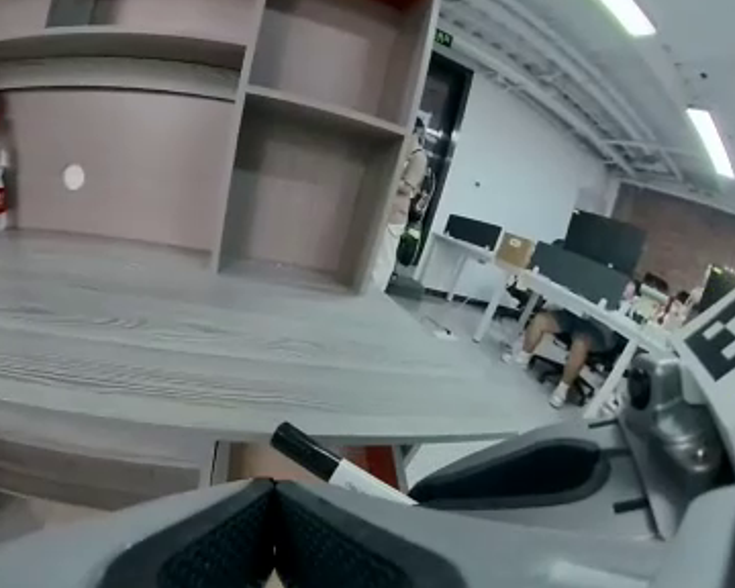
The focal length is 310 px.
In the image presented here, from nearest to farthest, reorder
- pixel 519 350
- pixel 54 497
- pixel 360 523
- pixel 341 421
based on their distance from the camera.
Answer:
pixel 360 523, pixel 341 421, pixel 54 497, pixel 519 350

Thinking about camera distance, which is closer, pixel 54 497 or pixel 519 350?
pixel 54 497

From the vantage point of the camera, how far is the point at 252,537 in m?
0.074

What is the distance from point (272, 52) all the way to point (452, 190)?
11.464 ft

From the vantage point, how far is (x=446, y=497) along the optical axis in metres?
0.143

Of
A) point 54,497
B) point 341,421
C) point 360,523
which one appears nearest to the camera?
point 360,523

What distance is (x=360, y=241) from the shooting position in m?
0.574

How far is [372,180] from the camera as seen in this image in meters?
0.559

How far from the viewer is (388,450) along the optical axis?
0.315m

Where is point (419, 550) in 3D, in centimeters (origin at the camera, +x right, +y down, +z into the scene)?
(1.4, 5.3, 5.4)

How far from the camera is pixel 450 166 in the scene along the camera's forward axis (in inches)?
140.43

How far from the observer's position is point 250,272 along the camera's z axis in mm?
480

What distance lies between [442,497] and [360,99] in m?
0.615

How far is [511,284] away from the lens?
3.877 metres

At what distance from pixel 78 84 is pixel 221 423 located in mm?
611

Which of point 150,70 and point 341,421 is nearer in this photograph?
point 341,421

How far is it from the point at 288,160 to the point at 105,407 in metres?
0.511

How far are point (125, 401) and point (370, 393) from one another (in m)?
0.199

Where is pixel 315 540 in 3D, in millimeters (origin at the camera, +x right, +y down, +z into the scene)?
(-11, 69, 71)

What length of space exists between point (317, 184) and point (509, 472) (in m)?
0.545

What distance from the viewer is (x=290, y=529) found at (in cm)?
8.2

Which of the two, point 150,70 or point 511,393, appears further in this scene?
point 511,393

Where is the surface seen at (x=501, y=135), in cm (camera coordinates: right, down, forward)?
(167.1, -189.0, 364.7)
